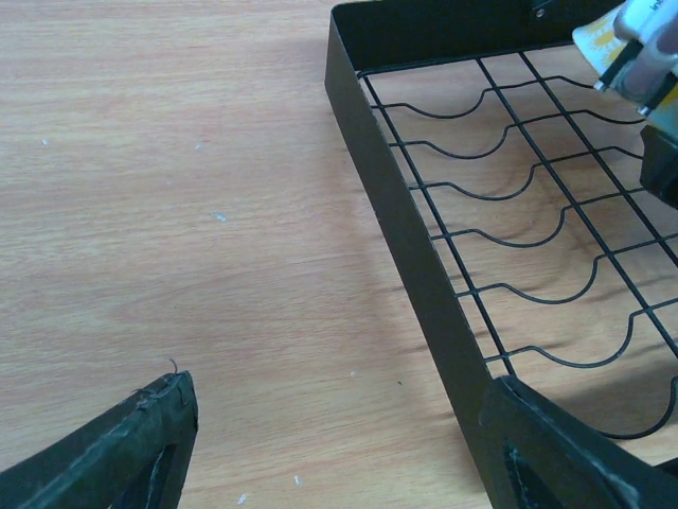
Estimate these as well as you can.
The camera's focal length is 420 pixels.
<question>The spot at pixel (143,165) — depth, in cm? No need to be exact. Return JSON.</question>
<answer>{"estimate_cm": 27}</answer>
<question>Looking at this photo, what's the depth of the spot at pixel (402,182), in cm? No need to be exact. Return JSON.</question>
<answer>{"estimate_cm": 19}</answer>
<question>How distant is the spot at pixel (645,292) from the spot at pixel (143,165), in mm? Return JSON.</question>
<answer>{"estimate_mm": 330}</answer>
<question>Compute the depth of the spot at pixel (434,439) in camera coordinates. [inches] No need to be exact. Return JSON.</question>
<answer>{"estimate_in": 8}</answer>
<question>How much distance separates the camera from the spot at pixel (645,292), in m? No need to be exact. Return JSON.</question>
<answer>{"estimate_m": 0.26}</answer>
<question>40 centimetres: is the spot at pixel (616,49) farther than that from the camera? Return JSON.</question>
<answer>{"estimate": false}</answer>
